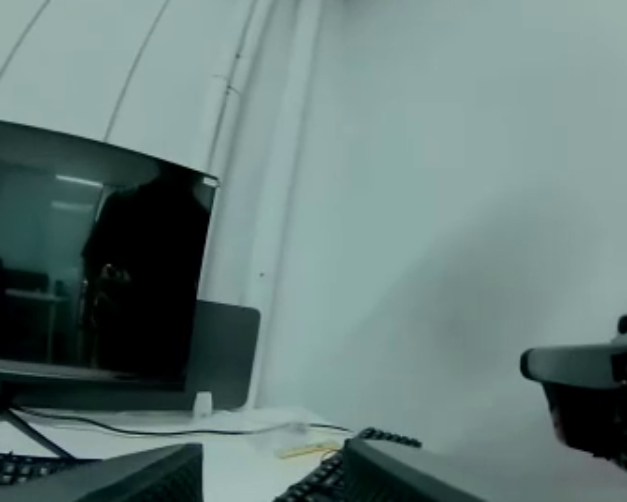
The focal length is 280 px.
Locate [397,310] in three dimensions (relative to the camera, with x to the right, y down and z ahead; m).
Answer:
(0.217, 0.145, 0.702)

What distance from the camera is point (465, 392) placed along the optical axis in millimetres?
522

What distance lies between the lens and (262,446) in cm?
43.0

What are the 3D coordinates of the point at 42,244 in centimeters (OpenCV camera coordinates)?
(-36.3, -2.9, 28.9)

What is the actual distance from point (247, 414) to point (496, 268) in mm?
643

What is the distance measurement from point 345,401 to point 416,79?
100.1cm

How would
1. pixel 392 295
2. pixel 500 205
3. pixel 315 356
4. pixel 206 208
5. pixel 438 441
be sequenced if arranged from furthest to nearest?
pixel 315 356 > pixel 392 295 > pixel 500 205 > pixel 438 441 > pixel 206 208

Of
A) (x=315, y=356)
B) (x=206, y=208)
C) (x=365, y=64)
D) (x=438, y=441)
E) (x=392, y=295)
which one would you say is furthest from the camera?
(x=365, y=64)

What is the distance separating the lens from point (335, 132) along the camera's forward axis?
106.7 centimetres

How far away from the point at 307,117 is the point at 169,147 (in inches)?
20.20

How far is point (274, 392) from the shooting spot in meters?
0.80

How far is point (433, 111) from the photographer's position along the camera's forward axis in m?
0.78

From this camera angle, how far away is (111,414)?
15.24 inches

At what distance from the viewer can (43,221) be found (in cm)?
29.3

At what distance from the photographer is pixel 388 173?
2.760ft

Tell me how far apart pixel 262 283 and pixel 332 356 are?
323 mm

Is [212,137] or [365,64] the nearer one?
[212,137]

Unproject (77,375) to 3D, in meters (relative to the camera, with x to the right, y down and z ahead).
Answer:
(-0.336, 0.163, 0.293)

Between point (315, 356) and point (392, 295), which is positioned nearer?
point (392, 295)

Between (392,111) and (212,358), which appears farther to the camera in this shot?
(392,111)

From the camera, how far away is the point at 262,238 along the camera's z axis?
700 mm

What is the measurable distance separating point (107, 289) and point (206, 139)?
0.42 meters

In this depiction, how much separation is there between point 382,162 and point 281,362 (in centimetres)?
69.2
